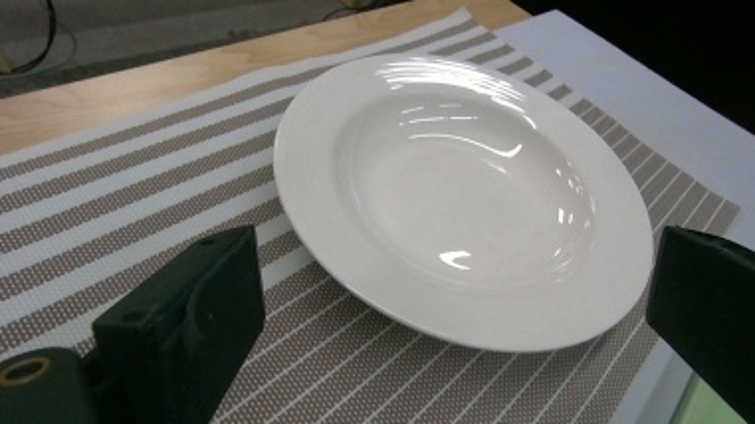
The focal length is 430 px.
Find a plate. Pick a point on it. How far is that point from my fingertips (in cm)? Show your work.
Where the fingertips would meet: pixel (446, 266), depth ≈ 11.4 cm
Plate: pixel (466, 187), depth ≈ 27.0 cm
Forward = object depth - fingertip depth = 27.0 - 11.4 = 15.6 cm
Right of the fingertips ≈ 2.6 cm
Down from the fingertips ≈ -3.9 cm
Distance = √(forward² + right² + down²) = √(15.6² + 2.6² + (-3.9)²) = 16.3 cm
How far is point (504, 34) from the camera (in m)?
0.421
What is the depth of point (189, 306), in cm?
6.6
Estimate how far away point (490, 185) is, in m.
0.275
